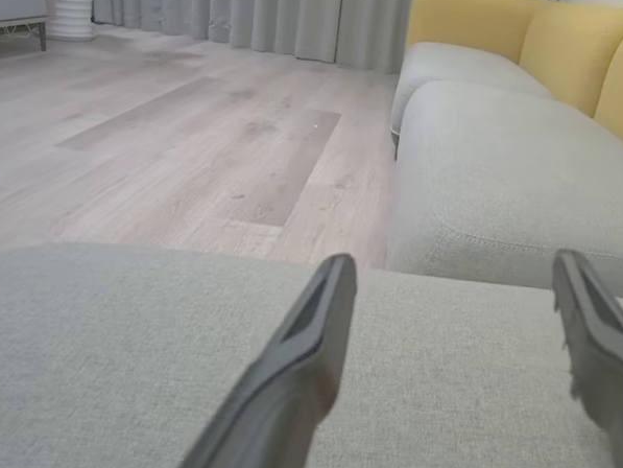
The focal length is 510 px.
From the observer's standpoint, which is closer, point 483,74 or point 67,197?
point 67,197

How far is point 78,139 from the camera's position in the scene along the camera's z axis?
1765mm

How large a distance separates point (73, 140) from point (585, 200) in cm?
153.9

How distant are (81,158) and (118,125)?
0.327m

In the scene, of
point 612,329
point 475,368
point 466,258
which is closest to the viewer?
point 612,329

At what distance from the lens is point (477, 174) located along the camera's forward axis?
2.455ft

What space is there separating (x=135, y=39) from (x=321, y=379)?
3.792 meters

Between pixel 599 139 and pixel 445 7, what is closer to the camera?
pixel 599 139

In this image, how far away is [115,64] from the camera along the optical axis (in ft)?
9.084

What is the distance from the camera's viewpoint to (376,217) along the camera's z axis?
4.693ft

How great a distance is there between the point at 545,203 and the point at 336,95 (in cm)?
219.6

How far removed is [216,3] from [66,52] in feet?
3.859

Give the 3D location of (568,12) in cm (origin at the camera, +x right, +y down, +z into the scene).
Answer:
(103.3, -92.3, 189.5)

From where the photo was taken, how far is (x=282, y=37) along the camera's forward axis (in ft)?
12.081

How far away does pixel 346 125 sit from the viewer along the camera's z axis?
2238 mm

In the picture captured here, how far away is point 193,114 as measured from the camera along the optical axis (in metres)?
2.139

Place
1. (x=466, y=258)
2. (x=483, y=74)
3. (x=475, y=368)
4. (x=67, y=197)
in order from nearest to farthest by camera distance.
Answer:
(x=475, y=368)
(x=466, y=258)
(x=67, y=197)
(x=483, y=74)

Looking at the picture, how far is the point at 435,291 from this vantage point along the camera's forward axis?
0.434m

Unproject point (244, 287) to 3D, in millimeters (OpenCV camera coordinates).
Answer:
(-49, 41, 422)

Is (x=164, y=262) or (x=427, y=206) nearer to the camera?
(x=164, y=262)

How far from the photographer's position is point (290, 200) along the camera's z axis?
4.879 ft

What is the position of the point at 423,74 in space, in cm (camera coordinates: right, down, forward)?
(37.6, -55.0, 171.7)

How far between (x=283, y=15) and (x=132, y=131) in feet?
6.982
